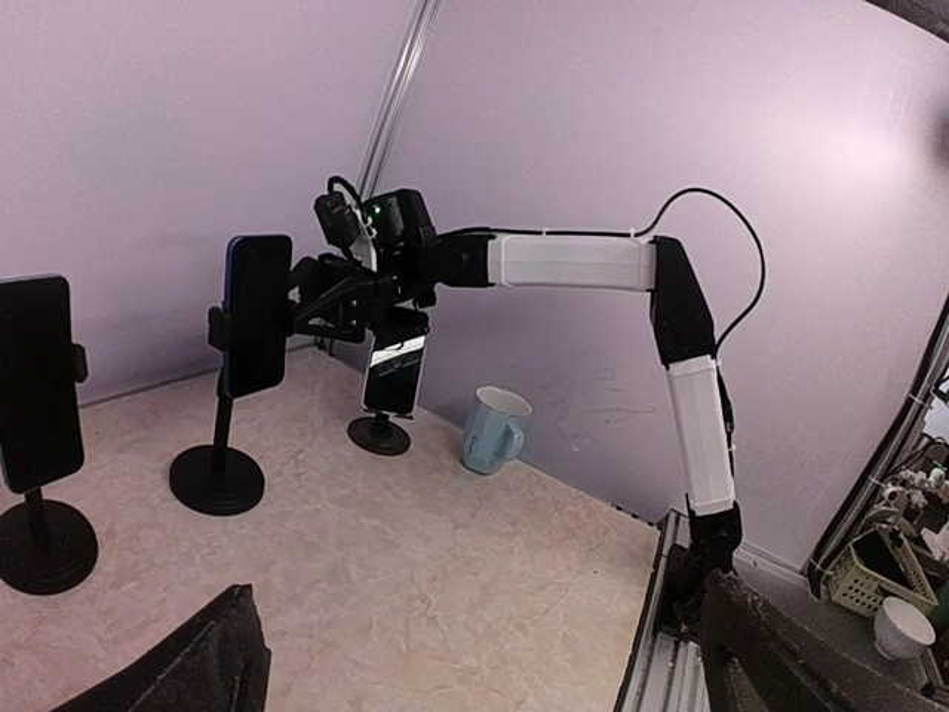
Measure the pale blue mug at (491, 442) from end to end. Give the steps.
Physical size ≈ 12.8 cm
Edges: (483, 474), (505, 391)
Size in pixels = √((505 - 483)² + (474 - 391)²) = 86 px
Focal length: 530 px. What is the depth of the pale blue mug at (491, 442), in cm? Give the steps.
Distance from the camera = focal length · physical size / size in pixels = 530 · 12.8 / 86 = 78.9 cm
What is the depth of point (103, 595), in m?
0.34
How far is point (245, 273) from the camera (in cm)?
41.2
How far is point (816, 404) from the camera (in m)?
0.70
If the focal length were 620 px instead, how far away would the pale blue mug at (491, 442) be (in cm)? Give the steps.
Distance from the camera = focal length · physical size / size in pixels = 620 · 12.8 / 86 = 92.3 cm
